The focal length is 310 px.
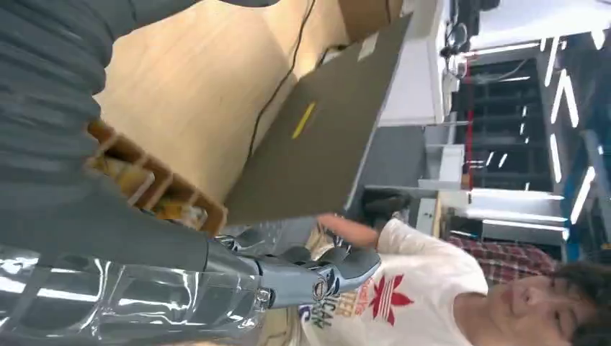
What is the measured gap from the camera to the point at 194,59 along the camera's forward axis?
1.379 feet

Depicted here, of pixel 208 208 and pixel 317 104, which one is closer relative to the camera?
pixel 208 208

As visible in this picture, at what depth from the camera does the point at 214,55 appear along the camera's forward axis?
17.81 inches

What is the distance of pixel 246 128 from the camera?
525 mm

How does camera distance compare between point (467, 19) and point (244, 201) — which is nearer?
point (244, 201)

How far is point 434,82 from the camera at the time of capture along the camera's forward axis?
0.651 metres

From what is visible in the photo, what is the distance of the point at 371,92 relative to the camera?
1.237 ft

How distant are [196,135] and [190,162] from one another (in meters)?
0.039

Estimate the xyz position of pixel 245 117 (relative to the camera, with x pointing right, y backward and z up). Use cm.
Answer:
(-10.2, -52.2, 9.6)

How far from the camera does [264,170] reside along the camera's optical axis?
0.455 metres

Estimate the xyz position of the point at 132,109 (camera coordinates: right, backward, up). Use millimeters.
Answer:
(-193, -344, 74)

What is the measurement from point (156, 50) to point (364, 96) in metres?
0.255

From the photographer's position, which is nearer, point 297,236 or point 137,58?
point 137,58

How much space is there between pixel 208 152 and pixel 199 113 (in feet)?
0.186

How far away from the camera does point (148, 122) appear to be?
1.188 ft

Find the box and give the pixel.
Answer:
(154,189)

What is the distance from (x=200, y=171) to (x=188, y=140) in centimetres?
4.8

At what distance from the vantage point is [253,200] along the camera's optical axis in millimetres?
411
